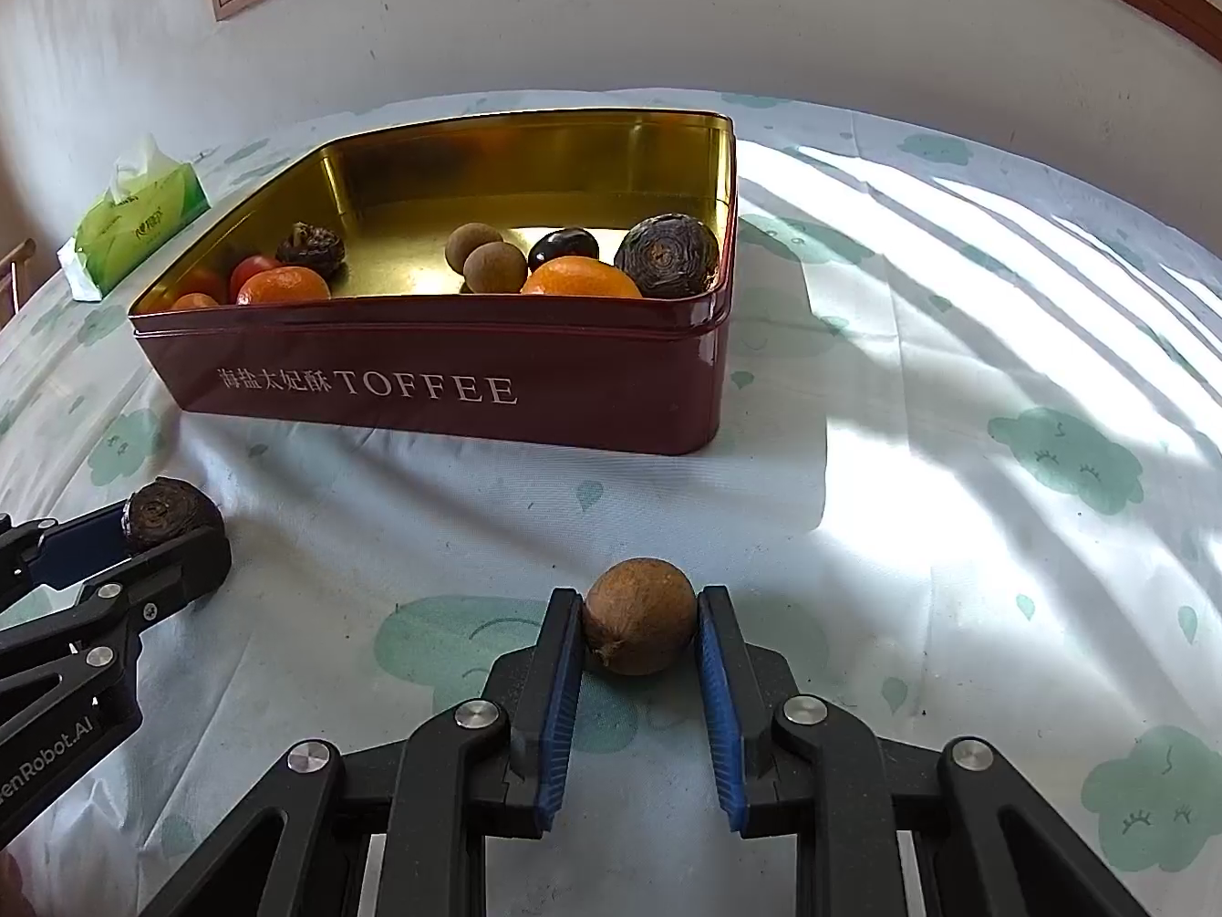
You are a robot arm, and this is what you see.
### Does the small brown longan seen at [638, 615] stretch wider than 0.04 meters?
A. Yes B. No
B

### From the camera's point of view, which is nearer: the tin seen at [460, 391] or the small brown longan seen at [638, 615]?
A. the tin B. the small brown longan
B

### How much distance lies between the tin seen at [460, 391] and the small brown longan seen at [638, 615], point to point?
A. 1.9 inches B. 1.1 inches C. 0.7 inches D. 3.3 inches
D

